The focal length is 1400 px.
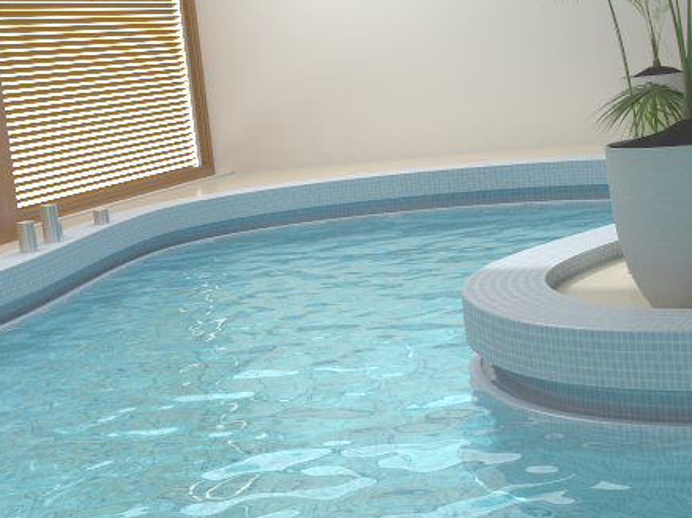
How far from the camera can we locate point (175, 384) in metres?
6.18

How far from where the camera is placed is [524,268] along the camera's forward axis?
245 inches

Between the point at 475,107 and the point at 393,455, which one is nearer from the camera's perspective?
the point at 393,455

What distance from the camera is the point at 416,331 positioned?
267 inches

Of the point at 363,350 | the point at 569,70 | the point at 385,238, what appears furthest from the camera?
the point at 569,70

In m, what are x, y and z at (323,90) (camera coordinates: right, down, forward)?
(-0.23, -1.76, 14.54)

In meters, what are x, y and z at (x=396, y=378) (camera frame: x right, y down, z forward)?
(0.21, 0.50, 5.86)

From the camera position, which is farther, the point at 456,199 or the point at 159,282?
the point at 456,199

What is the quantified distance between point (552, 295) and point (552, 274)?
64cm

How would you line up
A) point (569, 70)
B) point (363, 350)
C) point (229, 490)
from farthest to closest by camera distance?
point (569, 70) → point (363, 350) → point (229, 490)

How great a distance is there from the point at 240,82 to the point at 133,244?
177 inches

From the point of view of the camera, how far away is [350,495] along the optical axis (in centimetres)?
437

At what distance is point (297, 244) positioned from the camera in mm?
10516

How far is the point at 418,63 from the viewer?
14155mm

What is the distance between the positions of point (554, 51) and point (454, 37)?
101 cm

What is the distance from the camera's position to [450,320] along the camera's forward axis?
275 inches

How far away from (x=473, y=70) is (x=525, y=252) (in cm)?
755

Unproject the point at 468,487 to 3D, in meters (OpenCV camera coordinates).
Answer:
(0.38, 0.70, 4.33)

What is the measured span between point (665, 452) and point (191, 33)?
11064 millimetres

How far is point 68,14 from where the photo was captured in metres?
12.9

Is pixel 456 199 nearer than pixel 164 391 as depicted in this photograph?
No

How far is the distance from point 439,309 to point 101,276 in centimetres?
340

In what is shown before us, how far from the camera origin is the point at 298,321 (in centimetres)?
737
